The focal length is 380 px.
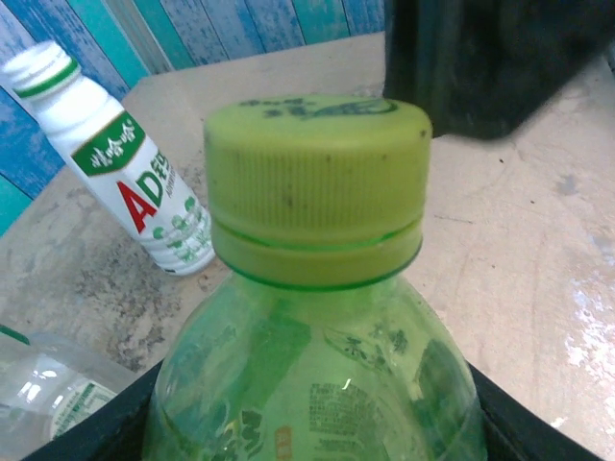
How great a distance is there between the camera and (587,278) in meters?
0.24

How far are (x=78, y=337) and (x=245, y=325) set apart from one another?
1.151 ft

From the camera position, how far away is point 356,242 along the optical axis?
2.08 inches

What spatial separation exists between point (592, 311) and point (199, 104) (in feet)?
1.79

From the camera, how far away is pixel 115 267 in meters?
0.39

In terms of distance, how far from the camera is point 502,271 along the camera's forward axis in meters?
0.26

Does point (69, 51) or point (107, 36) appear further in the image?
point (107, 36)

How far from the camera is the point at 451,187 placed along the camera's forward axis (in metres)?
0.32

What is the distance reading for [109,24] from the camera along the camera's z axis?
664 mm

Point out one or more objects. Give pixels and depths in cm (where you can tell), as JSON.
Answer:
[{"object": "yellow-green cap", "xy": [317, 182], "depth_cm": 4.8}, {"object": "green translucent bottle", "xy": [317, 375], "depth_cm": 5.9}, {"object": "clear bottle", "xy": [38, 384]}, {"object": "white bottle", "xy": [125, 173], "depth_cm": 26.1}]

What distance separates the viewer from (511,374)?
221mm

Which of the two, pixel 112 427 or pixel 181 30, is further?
pixel 181 30

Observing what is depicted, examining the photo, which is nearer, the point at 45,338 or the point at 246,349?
the point at 246,349

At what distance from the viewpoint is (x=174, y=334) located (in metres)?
0.31

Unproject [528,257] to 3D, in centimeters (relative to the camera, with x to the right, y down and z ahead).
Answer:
(15.5, 1.9, 26.4)

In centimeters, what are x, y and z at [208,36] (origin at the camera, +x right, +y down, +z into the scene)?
(-18.8, -36.1, 69.3)

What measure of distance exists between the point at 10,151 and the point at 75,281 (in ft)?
0.90

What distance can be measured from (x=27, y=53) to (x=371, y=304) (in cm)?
27.4
